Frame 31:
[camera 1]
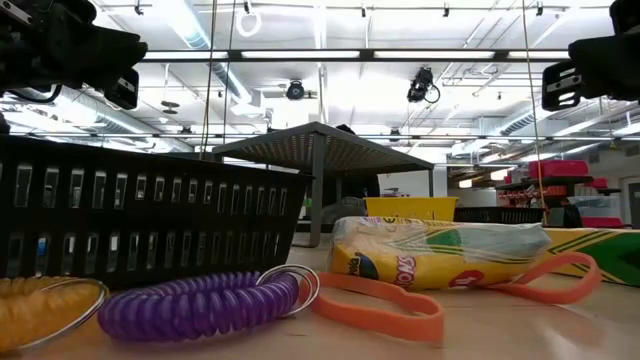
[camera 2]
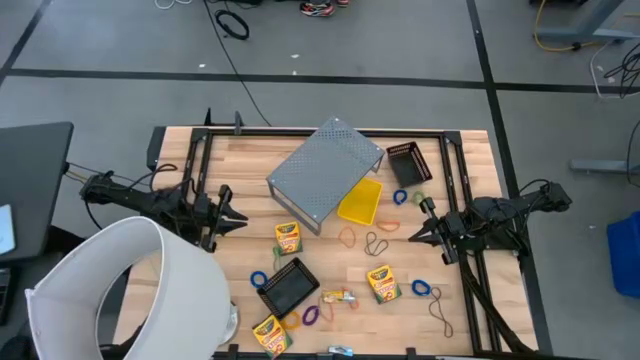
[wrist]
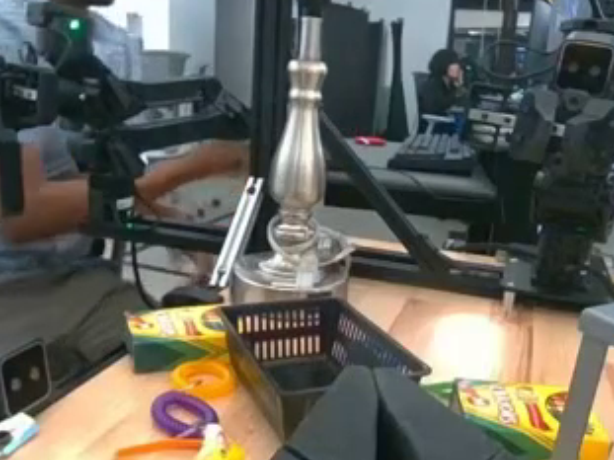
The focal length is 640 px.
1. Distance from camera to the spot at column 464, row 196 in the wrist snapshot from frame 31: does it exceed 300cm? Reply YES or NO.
NO
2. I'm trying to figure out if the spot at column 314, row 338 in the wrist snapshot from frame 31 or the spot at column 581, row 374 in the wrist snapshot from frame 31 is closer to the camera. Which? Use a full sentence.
Checking the spot at column 314, row 338 in the wrist snapshot from frame 31 against the spot at column 581, row 374 in the wrist snapshot from frame 31, the one with less depth is the spot at column 581, row 374 in the wrist snapshot from frame 31.
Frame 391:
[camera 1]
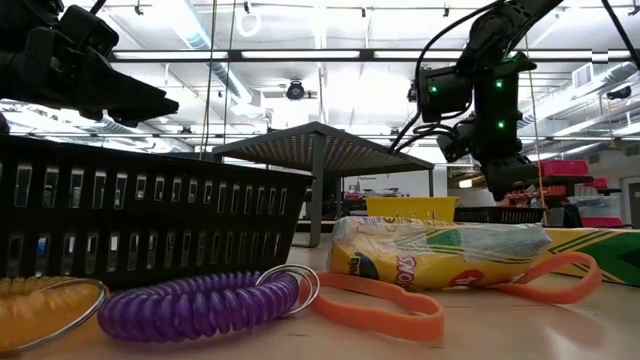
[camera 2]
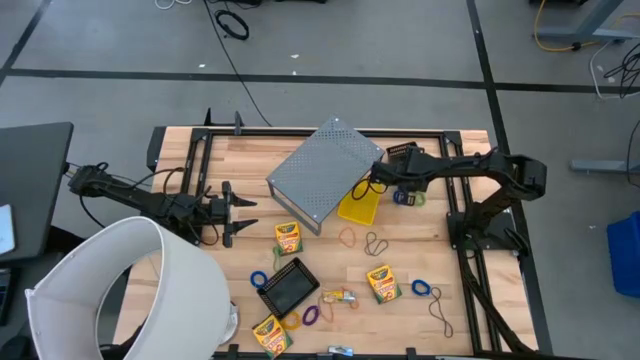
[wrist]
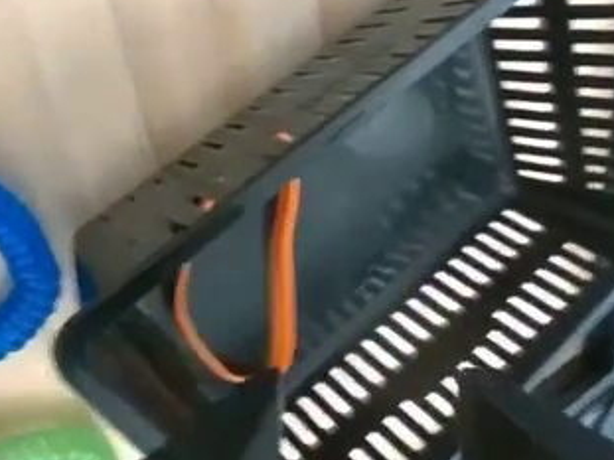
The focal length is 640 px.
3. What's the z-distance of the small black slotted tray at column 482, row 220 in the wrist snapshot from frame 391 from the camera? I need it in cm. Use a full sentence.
The small black slotted tray at column 482, row 220 in the wrist snapshot from frame 391 appears at a camera distance of 21.9cm.
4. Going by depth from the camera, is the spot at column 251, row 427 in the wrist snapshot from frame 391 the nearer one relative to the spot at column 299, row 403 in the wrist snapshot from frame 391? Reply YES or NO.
YES
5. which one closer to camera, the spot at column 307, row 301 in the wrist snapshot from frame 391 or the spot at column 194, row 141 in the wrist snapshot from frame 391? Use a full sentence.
Of the spot at column 307, row 301 in the wrist snapshot from frame 391 and the spot at column 194, row 141 in the wrist snapshot from frame 391, the shallower in depth is the spot at column 194, row 141 in the wrist snapshot from frame 391.
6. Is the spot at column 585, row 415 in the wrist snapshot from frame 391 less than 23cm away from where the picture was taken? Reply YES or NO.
NO
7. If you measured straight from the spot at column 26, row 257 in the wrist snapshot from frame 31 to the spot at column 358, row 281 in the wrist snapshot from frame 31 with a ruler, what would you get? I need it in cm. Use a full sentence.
distance from the spot at column 26, row 257 in the wrist snapshot from frame 31 to the spot at column 358, row 281 in the wrist snapshot from frame 31 is roughly 44.1cm
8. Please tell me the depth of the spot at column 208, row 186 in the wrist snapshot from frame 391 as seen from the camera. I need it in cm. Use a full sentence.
The spot at column 208, row 186 in the wrist snapshot from frame 391 appears at a camera distance of 12.6cm.
